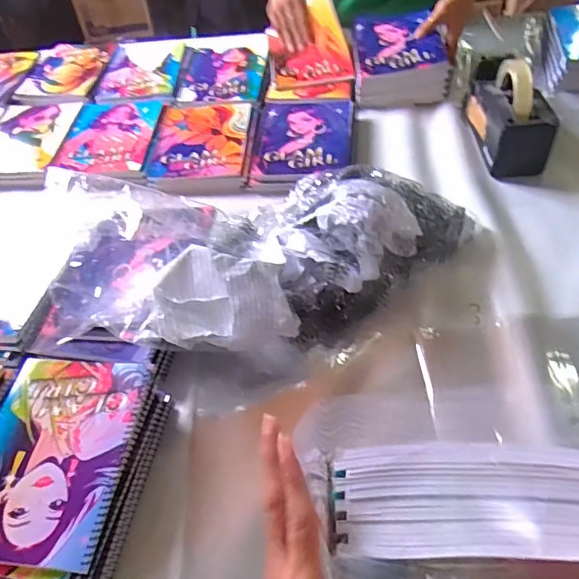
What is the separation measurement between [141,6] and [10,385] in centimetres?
187.6

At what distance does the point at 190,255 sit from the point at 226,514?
26.5 cm

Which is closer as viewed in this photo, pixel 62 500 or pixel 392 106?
pixel 62 500

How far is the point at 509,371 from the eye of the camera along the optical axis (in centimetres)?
54.0

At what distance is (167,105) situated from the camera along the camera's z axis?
911 millimetres

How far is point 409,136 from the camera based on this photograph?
2.727 ft

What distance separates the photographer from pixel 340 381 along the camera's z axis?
0.565m

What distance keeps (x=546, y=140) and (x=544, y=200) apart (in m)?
0.082

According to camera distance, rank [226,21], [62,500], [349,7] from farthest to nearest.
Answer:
[226,21]
[349,7]
[62,500]

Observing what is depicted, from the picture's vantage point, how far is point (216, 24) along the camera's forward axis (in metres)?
1.840

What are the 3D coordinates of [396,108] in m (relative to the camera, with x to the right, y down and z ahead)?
(0.184, -0.312, 0.882)

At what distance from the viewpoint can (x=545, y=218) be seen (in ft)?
2.261

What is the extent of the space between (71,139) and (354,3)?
2.011 feet

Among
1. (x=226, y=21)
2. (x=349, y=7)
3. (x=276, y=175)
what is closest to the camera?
(x=276, y=175)

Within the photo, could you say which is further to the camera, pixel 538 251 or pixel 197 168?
pixel 197 168

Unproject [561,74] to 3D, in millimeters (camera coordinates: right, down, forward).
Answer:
(445, -352, 838)

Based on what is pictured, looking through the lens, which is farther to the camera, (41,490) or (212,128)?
(212,128)

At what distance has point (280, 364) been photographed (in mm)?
608

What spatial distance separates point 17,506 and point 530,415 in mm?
488

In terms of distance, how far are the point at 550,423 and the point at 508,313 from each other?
14.1 cm

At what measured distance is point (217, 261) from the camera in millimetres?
558

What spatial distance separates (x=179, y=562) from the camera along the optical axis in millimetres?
465

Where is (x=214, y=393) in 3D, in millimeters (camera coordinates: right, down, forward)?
(-88, 122, 599)
